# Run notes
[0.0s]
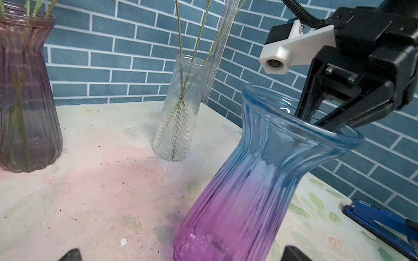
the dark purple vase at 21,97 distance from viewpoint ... 25.6cm
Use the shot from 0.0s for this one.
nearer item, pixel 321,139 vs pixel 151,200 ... pixel 321,139
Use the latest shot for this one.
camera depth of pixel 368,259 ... 40.9cm
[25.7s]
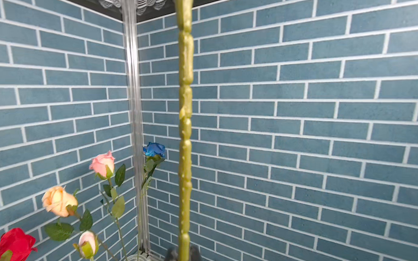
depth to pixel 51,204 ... 32.6cm
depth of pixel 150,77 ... 68.9cm
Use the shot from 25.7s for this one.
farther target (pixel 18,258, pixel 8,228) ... pixel 8,228
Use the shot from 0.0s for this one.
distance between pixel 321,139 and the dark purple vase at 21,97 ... 36.4cm
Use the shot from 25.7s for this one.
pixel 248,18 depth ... 53.6cm
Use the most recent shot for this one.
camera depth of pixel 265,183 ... 59.8cm
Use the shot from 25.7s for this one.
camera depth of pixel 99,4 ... 57.3cm
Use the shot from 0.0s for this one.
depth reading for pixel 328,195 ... 55.3cm
